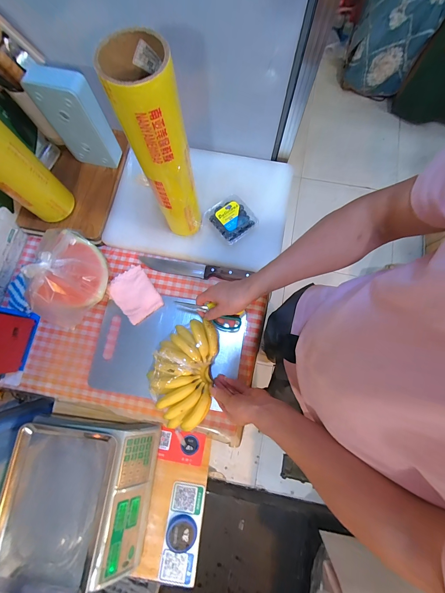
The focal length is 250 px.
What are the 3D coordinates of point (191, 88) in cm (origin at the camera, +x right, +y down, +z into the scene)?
(-7.0, -47.1, 57.5)

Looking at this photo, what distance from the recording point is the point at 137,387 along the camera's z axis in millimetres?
582

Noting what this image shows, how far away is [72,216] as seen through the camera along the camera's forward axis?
648 mm

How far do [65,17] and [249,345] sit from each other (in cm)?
73.6

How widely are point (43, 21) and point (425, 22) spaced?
1.957 meters

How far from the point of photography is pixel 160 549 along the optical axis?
0.675 metres

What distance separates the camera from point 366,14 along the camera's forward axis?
1473mm

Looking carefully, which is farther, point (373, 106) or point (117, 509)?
point (373, 106)

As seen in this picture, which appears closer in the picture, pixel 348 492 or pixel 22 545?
pixel 348 492

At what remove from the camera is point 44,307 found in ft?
1.710

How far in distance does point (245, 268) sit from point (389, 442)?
428 millimetres

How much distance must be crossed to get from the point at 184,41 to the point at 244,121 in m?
0.201

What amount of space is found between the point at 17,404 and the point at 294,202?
65.02 inches

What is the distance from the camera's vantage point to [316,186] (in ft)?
5.396

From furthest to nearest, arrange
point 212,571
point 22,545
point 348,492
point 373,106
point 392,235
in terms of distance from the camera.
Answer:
point 373,106 > point 212,571 > point 22,545 > point 392,235 > point 348,492

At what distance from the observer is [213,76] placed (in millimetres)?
554

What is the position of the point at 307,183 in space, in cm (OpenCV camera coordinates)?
(54.8, -73.0, 164.2)

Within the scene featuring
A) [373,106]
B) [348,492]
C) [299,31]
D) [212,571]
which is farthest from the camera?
[373,106]

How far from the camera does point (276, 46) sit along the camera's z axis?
19.24 inches

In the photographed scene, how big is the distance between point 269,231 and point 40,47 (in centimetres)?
62.5

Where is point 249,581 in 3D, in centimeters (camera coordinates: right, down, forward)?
(12.6, 133.4, 118.9)

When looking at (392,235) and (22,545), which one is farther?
(22,545)

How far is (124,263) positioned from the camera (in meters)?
0.651
